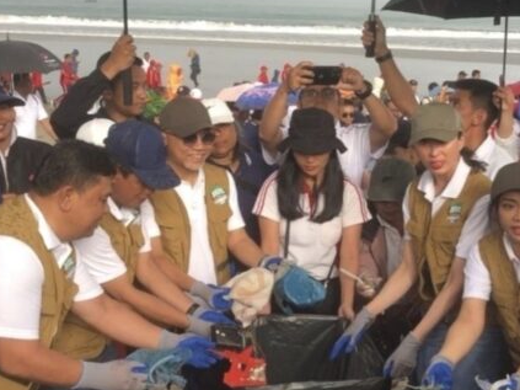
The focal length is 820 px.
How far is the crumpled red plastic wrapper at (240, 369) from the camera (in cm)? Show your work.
Edges: (222, 376), (266, 376)
True size ≈ 17.7 cm
Size in pixels = 266 - 222 = 44 px
Distance from the camera = focal length × true size / size in pixels = 820 × 17.7 / 44 = 329.9 cm
